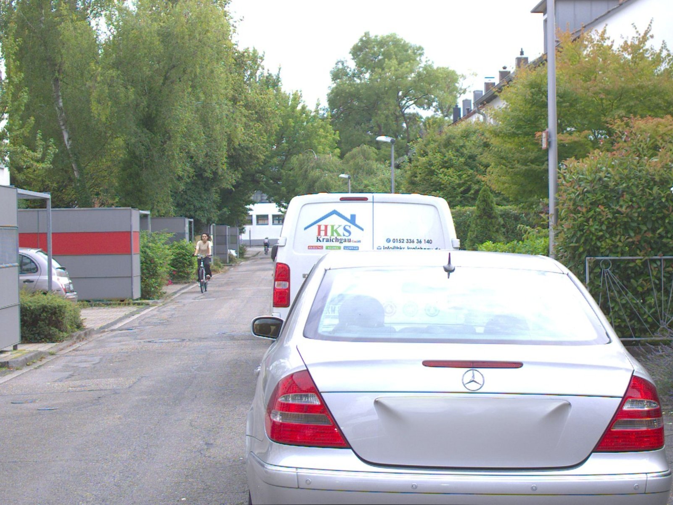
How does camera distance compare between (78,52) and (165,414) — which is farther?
(78,52)

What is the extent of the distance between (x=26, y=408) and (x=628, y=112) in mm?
8873

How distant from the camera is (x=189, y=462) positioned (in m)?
9.82

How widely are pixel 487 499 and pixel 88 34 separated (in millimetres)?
44015

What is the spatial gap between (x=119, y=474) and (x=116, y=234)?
85.5 ft

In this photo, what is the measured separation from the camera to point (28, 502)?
840 cm

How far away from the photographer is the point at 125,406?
1316 centimetres

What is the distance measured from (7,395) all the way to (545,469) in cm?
1020

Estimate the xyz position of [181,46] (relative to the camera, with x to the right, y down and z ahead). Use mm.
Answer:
(-5247, -6948, 48896)

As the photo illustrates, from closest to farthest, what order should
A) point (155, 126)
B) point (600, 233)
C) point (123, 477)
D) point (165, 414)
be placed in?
point (123, 477), point (165, 414), point (600, 233), point (155, 126)

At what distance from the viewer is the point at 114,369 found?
56.3 feet

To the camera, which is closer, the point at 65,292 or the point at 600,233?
the point at 600,233

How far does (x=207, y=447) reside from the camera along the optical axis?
34.4 feet

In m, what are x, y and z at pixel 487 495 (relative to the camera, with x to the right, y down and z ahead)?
(0.57, 0.91, 5.41)

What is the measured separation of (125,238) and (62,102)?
1700 cm

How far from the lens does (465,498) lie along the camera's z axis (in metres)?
5.37

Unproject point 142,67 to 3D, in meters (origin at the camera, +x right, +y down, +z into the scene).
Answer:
(-6.44, -6.10, 47.96)

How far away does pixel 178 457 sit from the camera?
9893mm

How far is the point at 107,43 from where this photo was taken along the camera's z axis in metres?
47.8

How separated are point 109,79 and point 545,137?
2963 cm

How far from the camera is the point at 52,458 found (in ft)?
32.7

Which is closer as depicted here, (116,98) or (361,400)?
(361,400)

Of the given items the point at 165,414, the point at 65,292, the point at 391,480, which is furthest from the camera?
the point at 65,292
